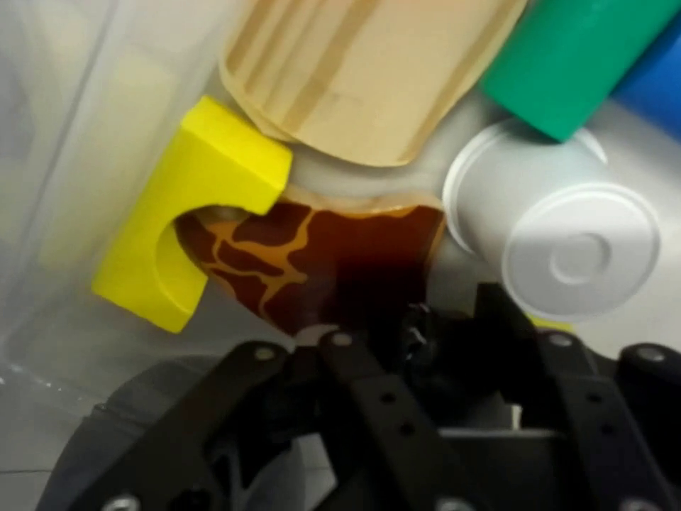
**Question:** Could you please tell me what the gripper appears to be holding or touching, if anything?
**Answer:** The gripper's black fingers are at or over the lower edge of a glossy brown piece with tan vein-like markings, though it isn't clear whether they are gripping it.

**Question:** depth from camera for the yellow arch at (240, 155)
[millimeters]
**Answer:** I'd say 133 mm.

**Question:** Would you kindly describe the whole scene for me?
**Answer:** A black gripper reaches in from the bottom of the view toward a group of colourful objects that seem to be in a clear plastic container. There is a yellow block with a curved cutout, a glossy brown piece with tan markings, a white cup-like item and a pale piece with tan stripes. Green and blue objects are partly visible at the upper right.

**Question:** The spot at (318, 255) is how far from the yellow arch at (240, 155)? [millimeters]
**Answer:** ~40 mm

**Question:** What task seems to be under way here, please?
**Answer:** Apparently picking objects from a bin

